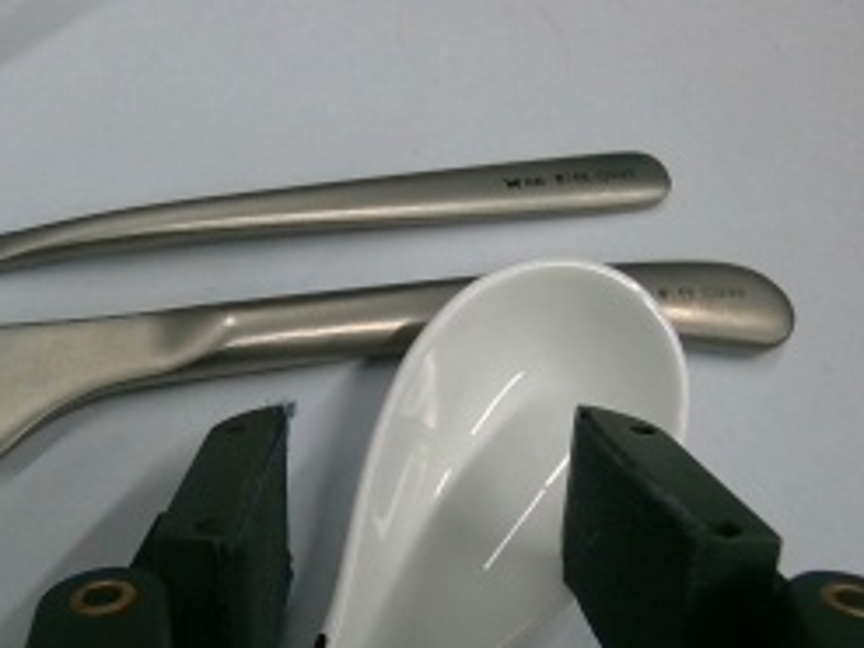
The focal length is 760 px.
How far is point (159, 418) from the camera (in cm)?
11.5
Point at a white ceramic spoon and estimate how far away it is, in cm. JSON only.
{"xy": [480, 474], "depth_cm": 10.3}
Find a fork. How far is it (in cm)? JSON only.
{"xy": [148, 218], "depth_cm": 12.7}
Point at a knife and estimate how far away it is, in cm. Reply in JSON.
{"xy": [148, 359], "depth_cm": 11.5}
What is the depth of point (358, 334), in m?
0.12
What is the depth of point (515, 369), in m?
0.10
